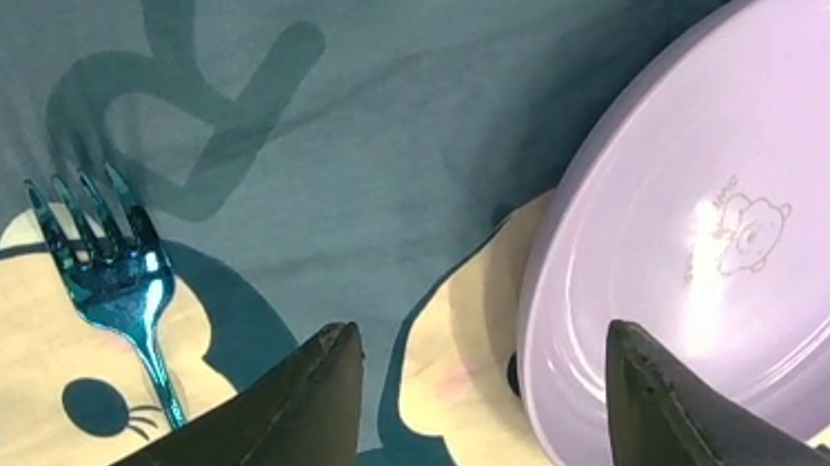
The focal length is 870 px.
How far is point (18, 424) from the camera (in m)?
0.214
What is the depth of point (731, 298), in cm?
31.1
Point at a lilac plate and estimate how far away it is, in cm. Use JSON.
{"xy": [782, 198], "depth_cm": 29.6}
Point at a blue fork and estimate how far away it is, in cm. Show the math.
Pixel: (116, 274)
Opposite edges: (80, 314), (171, 273)
Apparent size = √((171 - 80)² + (314 - 273)²) = 100 px
Real size ≈ 2.3 cm
Depth = focal length × real size / apparent size = 870 × 2.3 / 100 = 20.0 cm
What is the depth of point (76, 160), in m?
0.189
